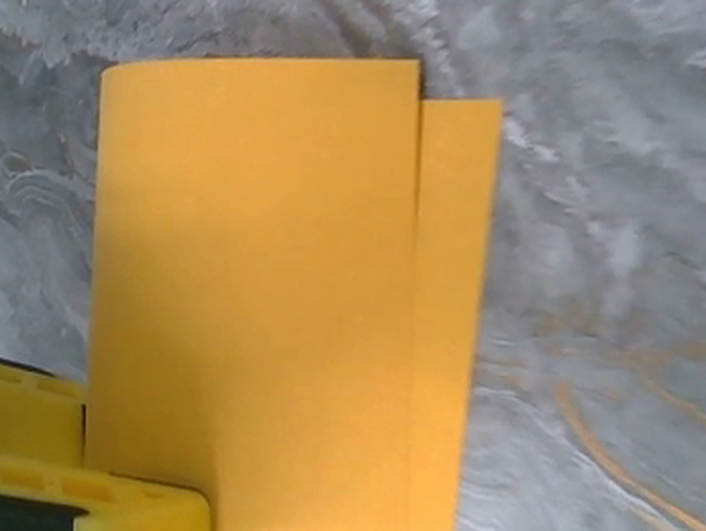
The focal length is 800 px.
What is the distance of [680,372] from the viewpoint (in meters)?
0.130

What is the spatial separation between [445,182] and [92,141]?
12.0cm

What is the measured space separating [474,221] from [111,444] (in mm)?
98

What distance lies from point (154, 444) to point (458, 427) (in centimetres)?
7.1

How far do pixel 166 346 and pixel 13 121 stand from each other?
120mm

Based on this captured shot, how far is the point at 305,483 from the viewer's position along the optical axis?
16.7cm

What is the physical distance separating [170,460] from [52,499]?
42 mm

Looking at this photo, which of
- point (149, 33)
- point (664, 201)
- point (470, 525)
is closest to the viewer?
point (664, 201)

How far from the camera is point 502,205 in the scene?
0.498ft

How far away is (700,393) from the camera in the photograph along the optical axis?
0.127 m

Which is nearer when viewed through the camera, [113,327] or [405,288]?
[405,288]

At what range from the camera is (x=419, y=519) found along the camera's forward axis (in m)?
0.158

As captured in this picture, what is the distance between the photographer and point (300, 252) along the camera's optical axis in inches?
6.63

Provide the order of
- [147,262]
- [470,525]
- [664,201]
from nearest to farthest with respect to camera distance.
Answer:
[664,201] → [470,525] → [147,262]

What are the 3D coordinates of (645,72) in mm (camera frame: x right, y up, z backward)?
(50, 33, -136)

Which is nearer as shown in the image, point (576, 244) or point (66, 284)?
point (576, 244)

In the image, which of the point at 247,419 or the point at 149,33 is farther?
the point at 149,33

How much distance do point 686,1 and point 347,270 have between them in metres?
0.080

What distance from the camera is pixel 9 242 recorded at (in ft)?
0.848

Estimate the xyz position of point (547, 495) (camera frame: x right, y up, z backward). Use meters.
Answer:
(0.036, -0.043, -0.143)

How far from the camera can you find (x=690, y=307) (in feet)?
0.424

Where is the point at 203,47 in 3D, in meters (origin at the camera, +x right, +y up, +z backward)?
(-0.037, 0.054, -0.205)

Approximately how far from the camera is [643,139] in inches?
5.34
